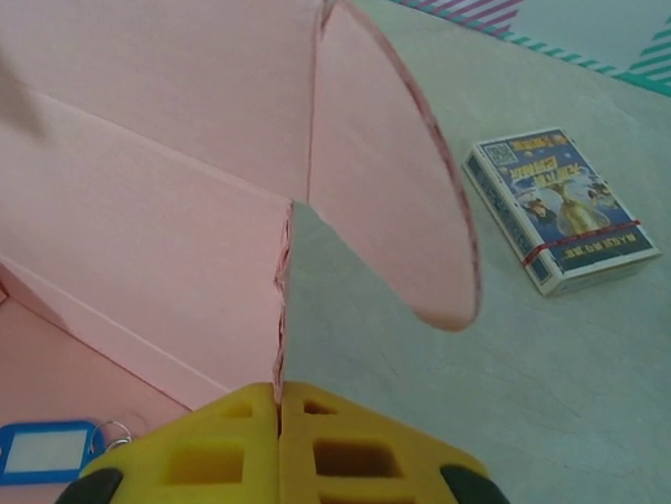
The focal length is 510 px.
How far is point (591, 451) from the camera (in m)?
0.213
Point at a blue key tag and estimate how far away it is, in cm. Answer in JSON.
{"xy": [49, 452], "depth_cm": 19.5}
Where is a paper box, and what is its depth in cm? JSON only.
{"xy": [571, 233], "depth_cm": 25.2}
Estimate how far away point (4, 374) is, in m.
0.214
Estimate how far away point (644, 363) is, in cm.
23.6
